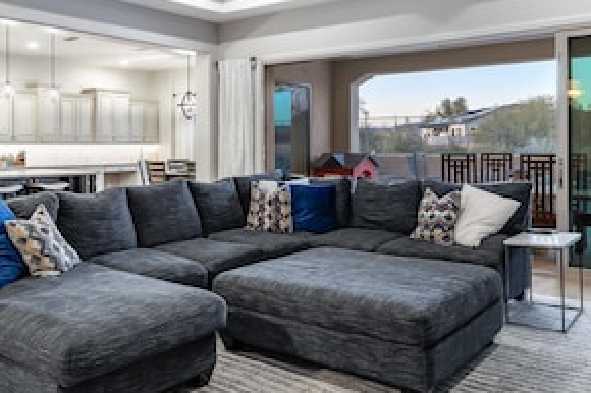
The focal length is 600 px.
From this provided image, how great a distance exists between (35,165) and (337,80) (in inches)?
224

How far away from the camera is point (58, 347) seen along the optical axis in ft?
7.24

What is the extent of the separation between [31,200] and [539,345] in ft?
10.3

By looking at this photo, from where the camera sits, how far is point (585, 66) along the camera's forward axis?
226 inches

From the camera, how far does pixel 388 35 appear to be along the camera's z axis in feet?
21.4

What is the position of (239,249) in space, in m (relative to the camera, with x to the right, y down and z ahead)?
(-0.42, 0.36, 4.17)

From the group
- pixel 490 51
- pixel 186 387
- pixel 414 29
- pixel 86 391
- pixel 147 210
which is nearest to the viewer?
pixel 86 391

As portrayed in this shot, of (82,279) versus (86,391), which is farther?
(82,279)

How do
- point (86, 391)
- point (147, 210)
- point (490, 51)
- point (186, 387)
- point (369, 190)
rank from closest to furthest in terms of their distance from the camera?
point (86, 391)
point (186, 387)
point (147, 210)
point (369, 190)
point (490, 51)

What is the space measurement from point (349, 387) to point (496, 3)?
4.27 m

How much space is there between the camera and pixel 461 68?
32.4 feet

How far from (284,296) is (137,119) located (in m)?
9.34

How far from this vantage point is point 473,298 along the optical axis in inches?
132

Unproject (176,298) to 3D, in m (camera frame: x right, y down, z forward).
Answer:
(-0.57, 0.47, 2.75)

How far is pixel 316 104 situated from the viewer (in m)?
10.4

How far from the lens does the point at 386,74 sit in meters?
10.5

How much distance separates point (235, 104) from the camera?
7639 mm

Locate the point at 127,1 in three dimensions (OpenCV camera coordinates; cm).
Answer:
(-190, -220, 634)

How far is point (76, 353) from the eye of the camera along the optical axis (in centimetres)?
220

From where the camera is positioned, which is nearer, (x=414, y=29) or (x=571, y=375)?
(x=571, y=375)

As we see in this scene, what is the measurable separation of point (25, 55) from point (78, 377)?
29.6 ft

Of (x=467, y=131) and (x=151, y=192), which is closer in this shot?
(x=151, y=192)

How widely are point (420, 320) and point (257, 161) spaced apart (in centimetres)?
508
